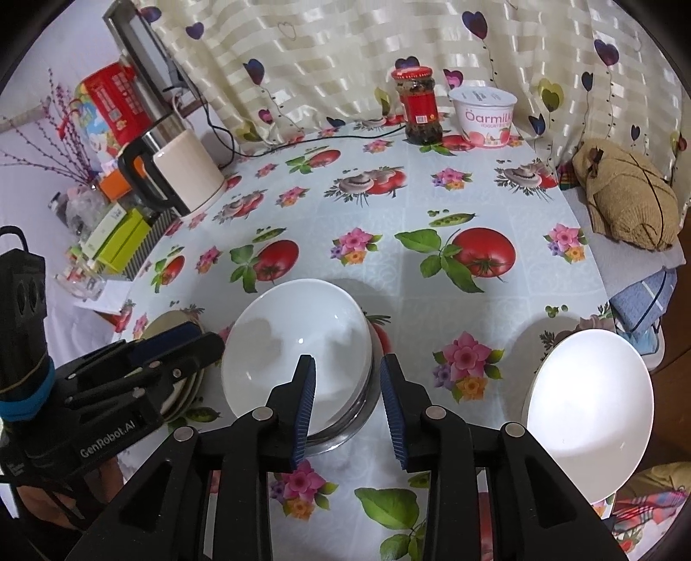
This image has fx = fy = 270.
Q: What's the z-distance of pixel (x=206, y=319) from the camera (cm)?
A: Maybe 31.3 cm.
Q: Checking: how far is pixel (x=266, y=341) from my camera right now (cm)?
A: Looks like 18.0 cm.
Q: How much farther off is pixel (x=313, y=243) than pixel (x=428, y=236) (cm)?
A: Roughly 4.9 cm.
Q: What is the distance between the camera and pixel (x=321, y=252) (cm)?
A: Pixel (x=321, y=252) sits about 30.9 cm away.
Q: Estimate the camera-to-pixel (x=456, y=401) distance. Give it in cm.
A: Maybe 17.8 cm.
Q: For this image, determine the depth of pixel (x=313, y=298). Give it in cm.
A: 17.4 cm.
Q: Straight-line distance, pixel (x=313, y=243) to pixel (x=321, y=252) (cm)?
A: About 2.3 cm, straight-line.
